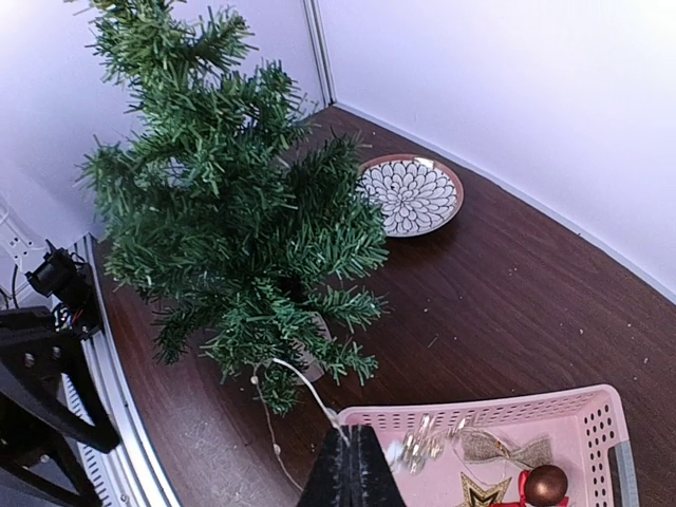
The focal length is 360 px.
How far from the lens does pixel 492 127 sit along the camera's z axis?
23.06 inches

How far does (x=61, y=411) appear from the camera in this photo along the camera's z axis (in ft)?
0.404

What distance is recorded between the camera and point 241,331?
23.8 cm

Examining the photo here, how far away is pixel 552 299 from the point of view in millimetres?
447

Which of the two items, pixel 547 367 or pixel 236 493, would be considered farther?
pixel 547 367

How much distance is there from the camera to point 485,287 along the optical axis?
0.481m

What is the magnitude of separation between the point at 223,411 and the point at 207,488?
0.105 metres

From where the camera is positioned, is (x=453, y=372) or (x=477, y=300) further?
(x=477, y=300)

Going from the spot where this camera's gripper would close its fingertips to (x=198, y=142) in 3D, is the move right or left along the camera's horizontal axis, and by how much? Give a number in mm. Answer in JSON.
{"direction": "left", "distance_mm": 81}

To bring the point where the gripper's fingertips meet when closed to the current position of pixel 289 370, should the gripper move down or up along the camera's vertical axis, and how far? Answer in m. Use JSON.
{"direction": "down", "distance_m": 0.034}

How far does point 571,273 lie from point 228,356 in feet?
1.619

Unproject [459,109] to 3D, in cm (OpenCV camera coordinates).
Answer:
(22.3, -27.1, 62.4)

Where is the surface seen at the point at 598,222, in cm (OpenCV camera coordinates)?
(42.9, -4.8, 49.7)

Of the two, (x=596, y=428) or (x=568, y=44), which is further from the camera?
(x=568, y=44)

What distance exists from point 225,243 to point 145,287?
2.70 inches

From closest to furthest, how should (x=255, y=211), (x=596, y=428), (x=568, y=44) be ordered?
1. (x=255, y=211)
2. (x=596, y=428)
3. (x=568, y=44)

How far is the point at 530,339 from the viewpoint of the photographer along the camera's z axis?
0.417 m

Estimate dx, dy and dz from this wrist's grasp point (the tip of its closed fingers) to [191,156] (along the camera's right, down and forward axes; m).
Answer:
(-0.083, -0.105, 0.083)

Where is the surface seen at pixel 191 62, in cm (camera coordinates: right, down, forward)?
(-8.3, -10.3, 16.6)

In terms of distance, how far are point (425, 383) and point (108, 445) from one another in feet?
1.165

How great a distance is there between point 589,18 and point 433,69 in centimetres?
32.8

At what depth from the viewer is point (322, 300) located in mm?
270

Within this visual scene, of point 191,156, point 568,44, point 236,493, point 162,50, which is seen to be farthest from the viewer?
point 568,44

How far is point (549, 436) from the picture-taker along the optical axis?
1.073ft

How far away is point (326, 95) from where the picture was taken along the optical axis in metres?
0.930

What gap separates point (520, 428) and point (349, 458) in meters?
0.370

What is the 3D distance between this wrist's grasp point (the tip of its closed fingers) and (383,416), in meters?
0.261
